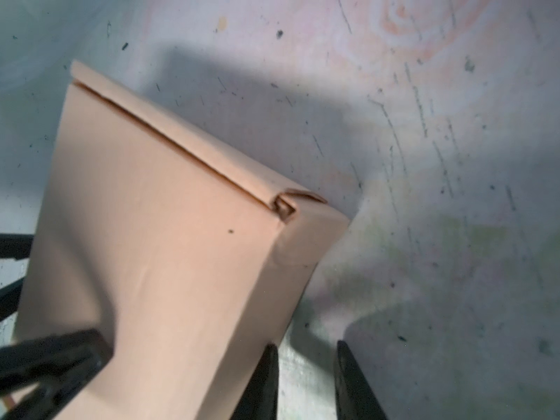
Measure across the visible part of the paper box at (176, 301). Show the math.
Actual span ≈ 10.7 cm
Endpoints: (37, 224), (264, 350)
Span in pixels = √((264 − 37)² + (350 − 224)²) = 260 px
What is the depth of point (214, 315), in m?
0.068
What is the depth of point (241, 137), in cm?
11.2
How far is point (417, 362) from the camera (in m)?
0.088
